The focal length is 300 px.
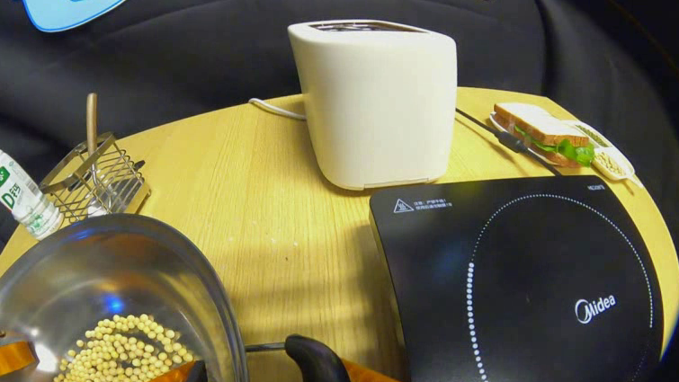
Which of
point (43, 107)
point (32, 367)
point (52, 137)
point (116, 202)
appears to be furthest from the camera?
point (52, 137)

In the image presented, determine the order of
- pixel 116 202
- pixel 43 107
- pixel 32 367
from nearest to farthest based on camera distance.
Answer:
pixel 32 367
pixel 116 202
pixel 43 107

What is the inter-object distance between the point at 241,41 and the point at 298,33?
1.319 feet

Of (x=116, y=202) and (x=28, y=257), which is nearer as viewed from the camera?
(x=28, y=257)

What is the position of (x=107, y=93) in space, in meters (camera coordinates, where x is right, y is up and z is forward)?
(-0.480, 0.287, 0.459)

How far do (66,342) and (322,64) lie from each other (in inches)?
13.28

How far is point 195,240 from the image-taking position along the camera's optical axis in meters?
0.257

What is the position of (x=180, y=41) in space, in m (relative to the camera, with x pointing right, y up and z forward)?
(-0.292, 0.381, 0.467)

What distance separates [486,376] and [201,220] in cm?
29.7

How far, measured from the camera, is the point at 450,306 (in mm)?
141

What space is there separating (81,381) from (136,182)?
271 mm

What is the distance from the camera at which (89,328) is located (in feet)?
0.477

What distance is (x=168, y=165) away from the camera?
1.227 feet

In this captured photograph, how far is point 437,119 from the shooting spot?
0.235 m

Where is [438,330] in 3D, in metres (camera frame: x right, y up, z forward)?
(0.058, -0.078, 0.131)

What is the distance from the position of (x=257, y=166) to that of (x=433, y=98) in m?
0.228

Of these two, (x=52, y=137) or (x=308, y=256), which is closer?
(x=308, y=256)

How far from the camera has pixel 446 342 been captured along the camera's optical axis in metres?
0.125

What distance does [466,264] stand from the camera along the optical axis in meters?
0.162

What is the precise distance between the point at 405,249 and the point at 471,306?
0.188 feet

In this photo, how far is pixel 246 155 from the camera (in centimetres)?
37.1

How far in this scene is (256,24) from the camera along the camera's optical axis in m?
0.501
